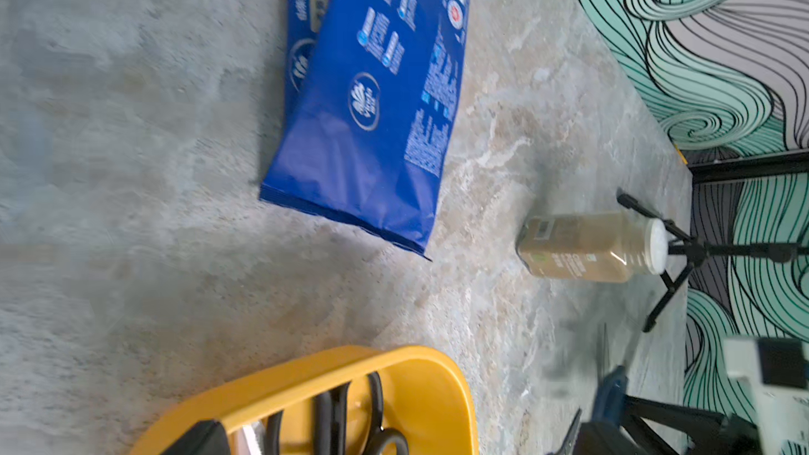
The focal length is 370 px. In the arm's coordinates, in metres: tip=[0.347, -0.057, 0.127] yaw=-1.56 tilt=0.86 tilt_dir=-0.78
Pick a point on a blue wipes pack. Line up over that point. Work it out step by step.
Blue wipes pack: pixel (377, 5)
Going straight down, the gripper lands at: (306, 387)
Gap right in the image ≈ 0.046 m
Gap up in the image ≈ 0.170 m
Image right, in the arm's axes = (cos(yaw), sin(yaw)) = (cos(-1.56), sin(-1.56)) = (0.011, -1.000)
Image up, in the arm's axes = (-sin(yaw), cos(yaw)) = (1.000, 0.011)
Move = gap right × image right + gap up × image up = 0.046 × (0.011, -1.000) + 0.170 × (1.000, 0.011) = (0.171, -0.044) m
Goal = tip + move = (0.347, -0.057) + (0.171, -0.044) = (0.518, -0.101) m
Distance to move = √(0.171² + (-0.044)²) = 0.177 m
Lined up to begin with (within 0.02 m)? 0.177 ≥ 0.02, so no
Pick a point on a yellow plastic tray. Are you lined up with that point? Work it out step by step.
Yellow plastic tray: pixel (425, 387)
Going straight down, the gripper lands at: (306, 387)
Gap right in the image ≈ 0.083 m
Gap up in the image ≈ -0.022 m
Image right, in the arm's axes = (cos(yaw), sin(yaw)) = (cos(-1.56), sin(-1.56)) = (0.011, -1.000)
Image up, in the arm's axes = (-sin(yaw), cos(yaw)) = (1.000, 0.011)
Move = gap right × image right + gap up × image up = 0.083 × (0.011, -1.000) + (-0.022) × (1.000, 0.011) = (-0.021, -0.083) m
Goal = tip + move = (0.347, -0.057) + (-0.021, -0.083) = (0.326, -0.140) m
Distance to move = √((-0.021)² + (-0.083)²) = 0.086 m
Lined up (within 0.02 m)? 0.086 ≥ 0.02, so no
